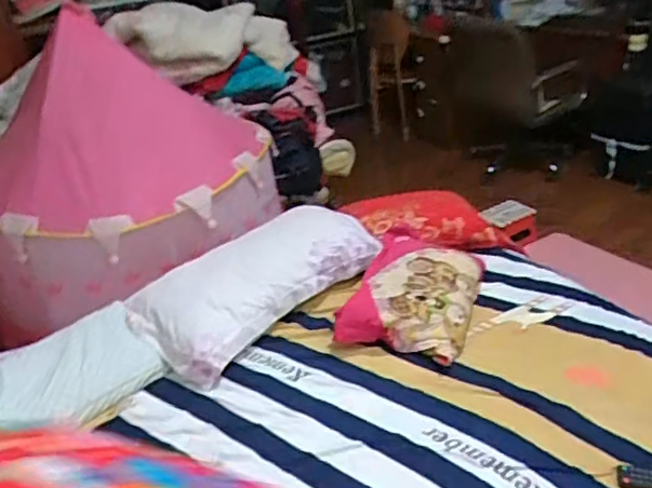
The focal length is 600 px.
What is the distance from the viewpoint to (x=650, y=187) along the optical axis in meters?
2.108

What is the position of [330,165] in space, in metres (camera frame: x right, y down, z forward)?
(0.021, -0.336, 2.596)

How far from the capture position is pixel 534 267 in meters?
1.616

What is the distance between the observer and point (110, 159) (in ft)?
5.872

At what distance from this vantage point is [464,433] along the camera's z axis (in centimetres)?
119.5

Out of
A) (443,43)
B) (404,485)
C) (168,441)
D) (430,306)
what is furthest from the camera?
(443,43)

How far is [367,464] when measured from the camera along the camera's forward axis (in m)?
1.169

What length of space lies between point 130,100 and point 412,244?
2.920 ft

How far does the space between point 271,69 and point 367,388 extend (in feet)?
4.830

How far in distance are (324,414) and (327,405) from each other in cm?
2.4

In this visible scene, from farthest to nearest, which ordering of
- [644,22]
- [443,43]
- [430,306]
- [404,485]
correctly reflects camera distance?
[443,43] → [644,22] → [430,306] → [404,485]

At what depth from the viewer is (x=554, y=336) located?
140.0 centimetres

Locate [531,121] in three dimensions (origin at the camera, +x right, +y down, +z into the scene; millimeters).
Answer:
(858, -513, 2467)

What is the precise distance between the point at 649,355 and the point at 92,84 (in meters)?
1.558

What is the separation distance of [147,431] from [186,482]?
828 mm

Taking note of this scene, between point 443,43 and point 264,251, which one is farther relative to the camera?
point 443,43

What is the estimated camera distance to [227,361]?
143.2cm

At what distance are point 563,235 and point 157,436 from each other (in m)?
1.604

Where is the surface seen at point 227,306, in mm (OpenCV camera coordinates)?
(-240, 153, 1503)

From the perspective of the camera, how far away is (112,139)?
177.1 centimetres

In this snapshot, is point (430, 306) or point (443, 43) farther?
point (443, 43)

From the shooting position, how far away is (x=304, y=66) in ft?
8.201

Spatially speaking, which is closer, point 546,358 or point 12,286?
point 546,358
